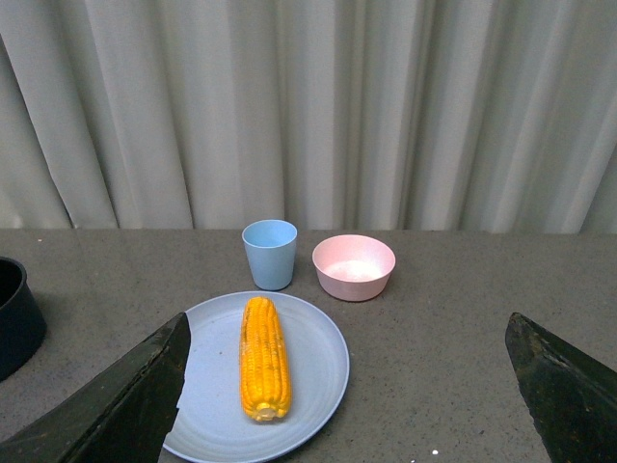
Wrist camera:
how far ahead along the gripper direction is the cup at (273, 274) 36.6cm.
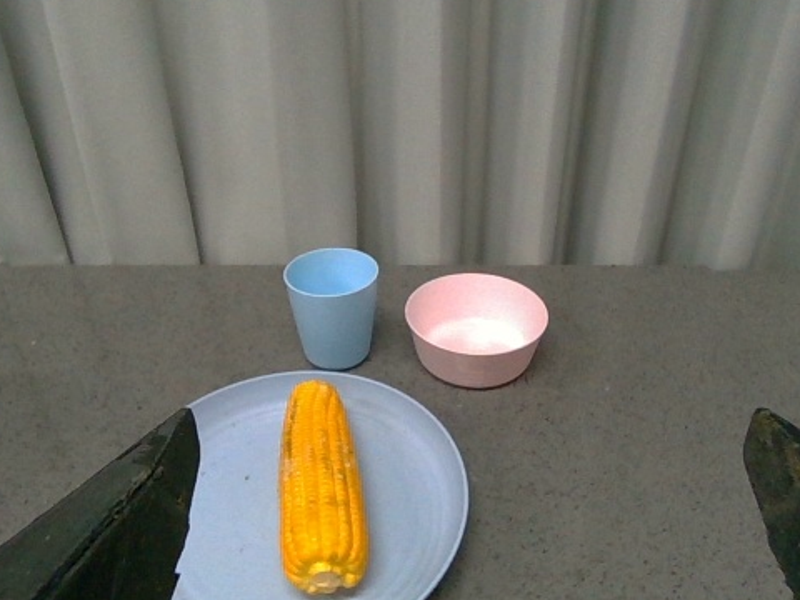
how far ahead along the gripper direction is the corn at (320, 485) 19.9cm.
